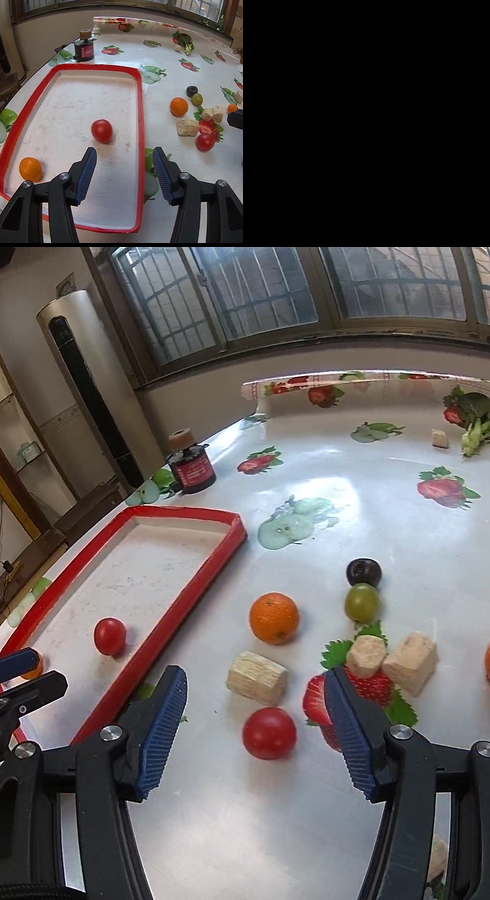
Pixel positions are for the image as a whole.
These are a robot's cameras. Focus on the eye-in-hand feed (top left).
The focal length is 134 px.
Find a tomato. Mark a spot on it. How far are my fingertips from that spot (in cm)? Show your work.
Where the fingertips would meet: at (123, 150), depth ≈ 13.1 cm
Tomato: at (101, 131), depth ≈ 18.1 cm
Forward = object depth - fingertip depth = 18.1 - 13.1 = 5.0 cm
Right of the fingertips ≈ -3.0 cm
Down from the fingertips ≈ -1.3 cm
Distance = sqrt(forward^2 + right^2 + down^2) = sqrt(5.0^2 + (-3.0)^2 + (-1.3)^2) = 6.0 cm
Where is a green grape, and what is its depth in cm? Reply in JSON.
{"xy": [196, 99], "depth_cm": 25.6}
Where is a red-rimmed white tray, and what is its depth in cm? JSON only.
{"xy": [141, 112], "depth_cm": 21.0}
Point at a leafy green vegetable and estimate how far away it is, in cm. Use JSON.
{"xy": [187, 42], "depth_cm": 50.0}
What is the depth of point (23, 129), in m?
0.185
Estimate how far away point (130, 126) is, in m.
0.219
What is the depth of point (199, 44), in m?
0.539
